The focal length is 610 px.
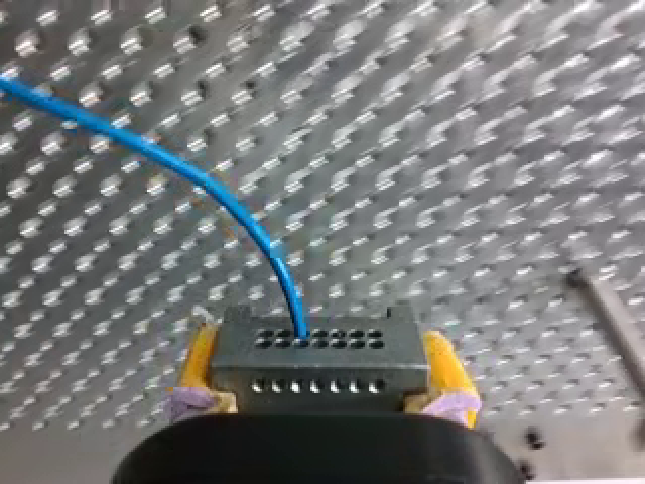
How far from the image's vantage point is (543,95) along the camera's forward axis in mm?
249

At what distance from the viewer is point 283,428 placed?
0.083 meters

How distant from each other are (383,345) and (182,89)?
163mm

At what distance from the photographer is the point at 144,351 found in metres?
0.318

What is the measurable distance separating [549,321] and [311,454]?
0.264 metres

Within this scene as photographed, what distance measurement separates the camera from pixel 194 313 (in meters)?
0.305

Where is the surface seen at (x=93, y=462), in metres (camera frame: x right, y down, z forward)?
(-0.139, 0.134, 0.365)

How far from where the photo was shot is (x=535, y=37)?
0.776 feet

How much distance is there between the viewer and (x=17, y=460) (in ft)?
1.189

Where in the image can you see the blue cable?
(134, 148)

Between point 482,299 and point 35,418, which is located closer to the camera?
point 482,299

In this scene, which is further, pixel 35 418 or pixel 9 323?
pixel 35 418

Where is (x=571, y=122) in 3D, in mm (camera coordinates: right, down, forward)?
(103, -50, 256)

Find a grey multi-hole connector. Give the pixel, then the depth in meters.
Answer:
[317,357], 0.115 meters

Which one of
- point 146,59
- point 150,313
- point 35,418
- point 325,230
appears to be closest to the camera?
point 146,59

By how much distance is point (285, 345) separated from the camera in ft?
0.394

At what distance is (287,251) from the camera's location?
11.27 inches

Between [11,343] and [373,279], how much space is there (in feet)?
0.632

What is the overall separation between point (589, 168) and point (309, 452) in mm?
229
